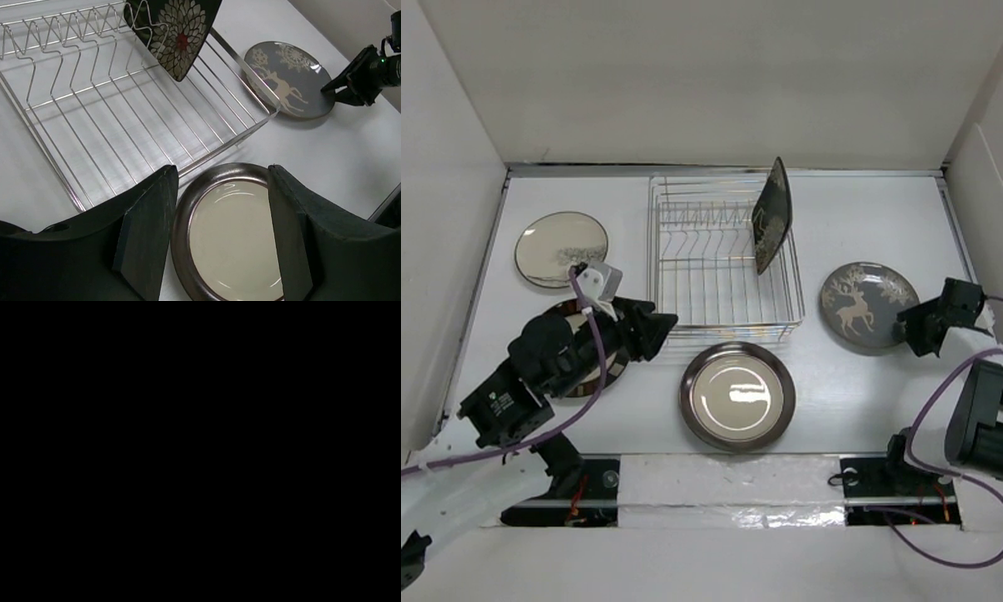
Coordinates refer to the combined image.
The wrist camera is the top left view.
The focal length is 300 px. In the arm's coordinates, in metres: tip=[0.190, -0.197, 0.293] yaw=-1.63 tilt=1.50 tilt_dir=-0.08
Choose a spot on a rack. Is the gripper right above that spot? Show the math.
Rack: pixel (222, 147)
Going straight down, the gripper lands at: (157, 275)
Error right in the picture: about 0.062 m
Error up in the picture: about 0.157 m
Picture right, in the arm's axes = (cos(yaw), sin(yaw)) = (cos(-1.63), sin(-1.63)) = (-0.059, -0.998)
Picture up, in the arm's axes = (-sin(yaw), cos(yaw)) = (0.998, -0.059)
Move = error right * picture right + error up * picture up = 0.062 * (-0.059, -0.998) + 0.157 * (0.998, -0.059) = (0.153, -0.071) m
Target = tip + move = (0.190, -0.197) + (0.153, -0.071) = (0.343, -0.268) m
Distance to move = sqrt(0.153^2 + (-0.071)^2) = 0.169 m
Lined up (within 0.02 m)? 0.169 >= 0.02, so no
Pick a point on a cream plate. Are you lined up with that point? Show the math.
Cream plate: pixel (231, 241)
Going straight down, the gripper lands at: (157, 275)
Error right in the picture: about 0.095 m
Error up in the picture: about 0.050 m
Picture right, in the arm's axes = (cos(yaw), sin(yaw)) = (cos(-1.63), sin(-1.63)) = (-0.059, -0.998)
Picture up, in the arm's axes = (-sin(yaw), cos(yaw)) = (0.998, -0.059)
Move = error right * picture right + error up * picture up = 0.095 * (-0.059, -0.998) + 0.050 * (0.998, -0.059) = (0.044, -0.098) m
Target = tip + move = (0.190, -0.197) + (0.044, -0.098) = (0.234, -0.295) m
Distance to move = sqrt(0.044^2 + (-0.098)^2) = 0.107 m
Lined up (within 0.02 m)? 0.107 >= 0.02, so no
